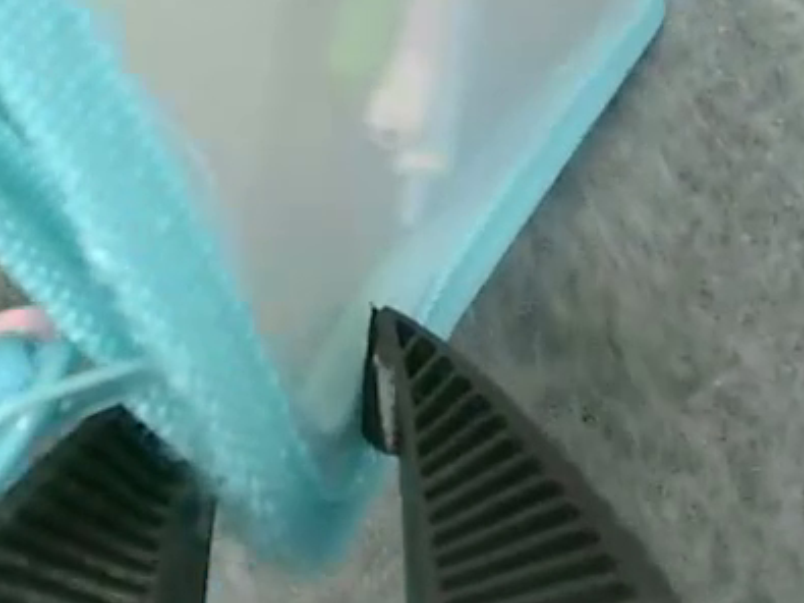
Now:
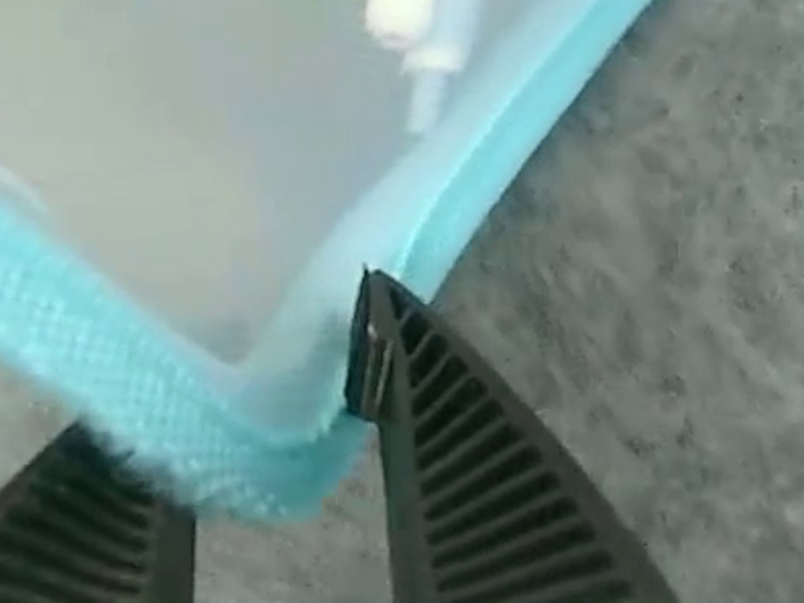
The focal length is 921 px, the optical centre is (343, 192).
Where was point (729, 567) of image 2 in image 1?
out of view
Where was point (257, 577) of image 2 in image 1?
out of view
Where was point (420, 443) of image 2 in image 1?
on the gripper
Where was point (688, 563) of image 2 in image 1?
out of view
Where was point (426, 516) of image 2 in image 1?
on the gripper
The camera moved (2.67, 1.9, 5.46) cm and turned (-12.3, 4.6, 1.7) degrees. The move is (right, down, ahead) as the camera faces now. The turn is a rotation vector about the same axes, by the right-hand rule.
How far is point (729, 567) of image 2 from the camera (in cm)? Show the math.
In image 1: out of view, so can't triangulate
Estimated depth ≈ 19.0 cm
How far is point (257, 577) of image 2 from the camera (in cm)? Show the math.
In image 1: out of view, so can't triangulate
Estimated depth ≈ 17.0 cm
